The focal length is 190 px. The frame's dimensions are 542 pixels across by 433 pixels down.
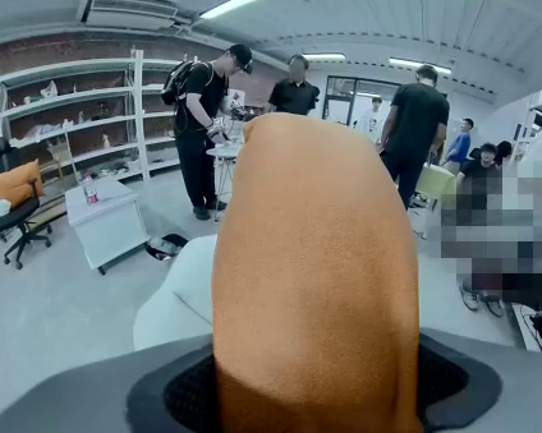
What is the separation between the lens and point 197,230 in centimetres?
174.9

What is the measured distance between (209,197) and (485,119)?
18.923 feet

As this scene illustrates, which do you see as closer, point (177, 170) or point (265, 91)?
point (177, 170)

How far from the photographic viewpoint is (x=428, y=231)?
5.283ft

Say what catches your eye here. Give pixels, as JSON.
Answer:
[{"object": "pillow", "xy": [312, 282]}]

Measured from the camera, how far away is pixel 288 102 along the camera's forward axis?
77.47 inches

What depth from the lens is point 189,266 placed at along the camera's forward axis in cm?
54.7

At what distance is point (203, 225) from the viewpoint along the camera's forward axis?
182.5 centimetres

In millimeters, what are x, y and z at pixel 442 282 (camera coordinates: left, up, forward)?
(-1330, -511, 1073)

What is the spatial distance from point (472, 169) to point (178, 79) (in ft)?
11.10

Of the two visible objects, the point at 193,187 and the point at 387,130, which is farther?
the point at 193,187

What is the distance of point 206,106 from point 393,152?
5.146ft

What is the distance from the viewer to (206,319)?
21.04 inches

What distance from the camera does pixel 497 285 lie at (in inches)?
29.31

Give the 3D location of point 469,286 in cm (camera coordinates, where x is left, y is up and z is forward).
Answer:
(-151.9, -52.9, 93.3)

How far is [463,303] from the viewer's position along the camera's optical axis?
2.856ft

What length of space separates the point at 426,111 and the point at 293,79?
1.31 m
